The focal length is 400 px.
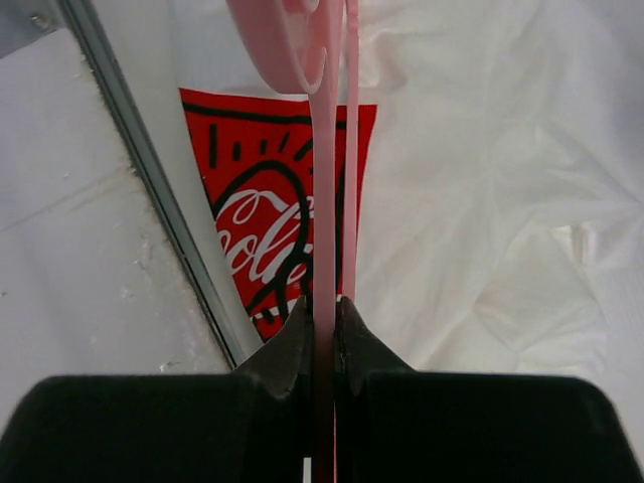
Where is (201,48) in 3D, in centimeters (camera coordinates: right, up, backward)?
(-10.1, 15.7, -31.6)

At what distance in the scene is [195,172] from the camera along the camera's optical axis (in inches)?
12.76

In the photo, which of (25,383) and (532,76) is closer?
(532,76)

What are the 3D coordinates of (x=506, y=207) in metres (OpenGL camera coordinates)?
(0.142, 0.029, -0.311)

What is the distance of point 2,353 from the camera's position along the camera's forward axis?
0.34 metres

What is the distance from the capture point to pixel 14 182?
0.33 meters

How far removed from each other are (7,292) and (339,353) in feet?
1.21

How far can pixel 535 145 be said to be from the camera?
307 millimetres

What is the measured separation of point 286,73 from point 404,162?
0.772 feet

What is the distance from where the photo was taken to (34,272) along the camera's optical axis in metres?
0.33

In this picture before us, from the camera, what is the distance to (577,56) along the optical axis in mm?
303

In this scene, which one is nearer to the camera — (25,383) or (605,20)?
(605,20)

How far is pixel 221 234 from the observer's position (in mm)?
308

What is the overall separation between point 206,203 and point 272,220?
0.07 metres

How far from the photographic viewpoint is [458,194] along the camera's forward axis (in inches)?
12.32

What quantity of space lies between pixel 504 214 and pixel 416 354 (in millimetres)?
132
